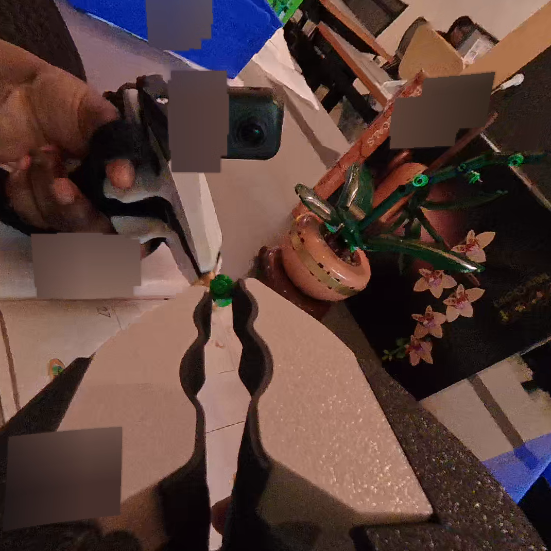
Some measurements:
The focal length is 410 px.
Is it the open instruction booklet @ (56, 330) or the green lego orchid @ (324, 260) that's closer to the camera?
(A) the open instruction booklet
(B) the green lego orchid
Answer: A
Need to know the nearer one: the black set box @ (528, 287) or point (419, 43).
(A) point (419, 43)
(B) the black set box @ (528, 287)
Answer: B
Roughly how far is the open instruction booklet @ (56, 330) from the black set box @ (528, 287) in the actual scene?
(A) 36 cm
(B) 12 cm
(C) 21 cm
Answer: A
If I drew a straight line from point (419, 43) to the green lego orchid @ (324, 260), how long would it be?
(A) 102 cm
(B) 215 cm
Answer: B
what depth is point (356, 427) at
(A) 8 cm
(B) 16 cm
Answer: A
From point (329, 173), how far is point (471, 54)?
(A) 312 cm
(B) 143 cm
Answer: A
What is the distance between the camera and point (229, 25)?
(A) 35 cm
(B) 164 cm
(C) 59 cm
(D) 98 cm
Answer: C
